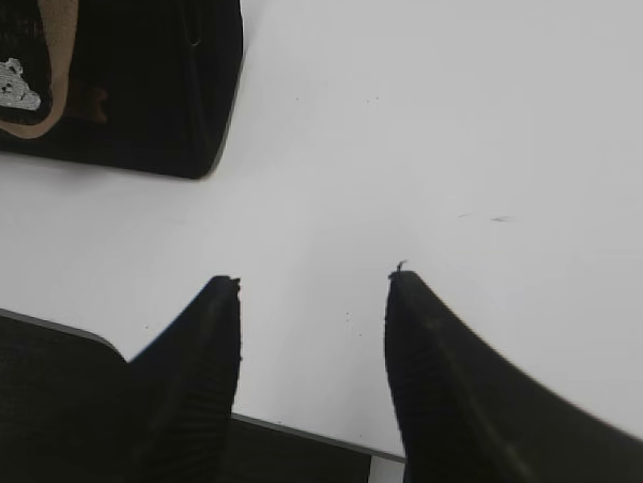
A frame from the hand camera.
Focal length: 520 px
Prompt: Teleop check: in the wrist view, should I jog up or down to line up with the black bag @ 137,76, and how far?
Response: Shift 1.0 centimetres up to line up.

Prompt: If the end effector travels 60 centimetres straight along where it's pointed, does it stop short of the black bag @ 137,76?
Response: No

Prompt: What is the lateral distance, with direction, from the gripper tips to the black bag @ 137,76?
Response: Just about 10.8 centimetres left.

